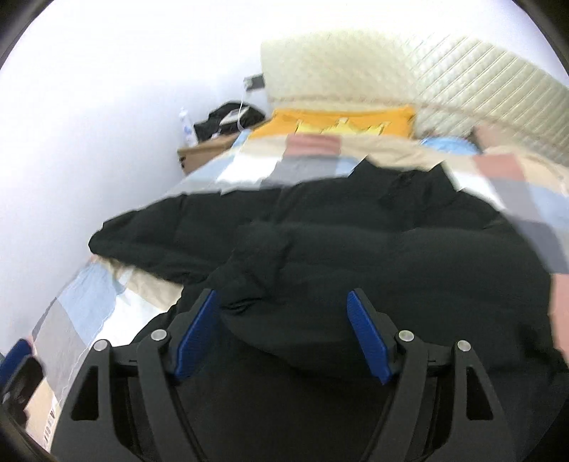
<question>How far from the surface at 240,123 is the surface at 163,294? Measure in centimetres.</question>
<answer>98.3</answer>
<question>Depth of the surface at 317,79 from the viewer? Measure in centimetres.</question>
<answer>78.4</answer>
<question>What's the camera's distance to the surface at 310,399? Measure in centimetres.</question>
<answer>14.5</answer>
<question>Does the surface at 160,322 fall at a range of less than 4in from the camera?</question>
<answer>No</answer>
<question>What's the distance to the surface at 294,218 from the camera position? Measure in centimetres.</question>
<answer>34.2</answer>
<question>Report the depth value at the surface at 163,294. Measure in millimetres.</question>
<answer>322</answer>
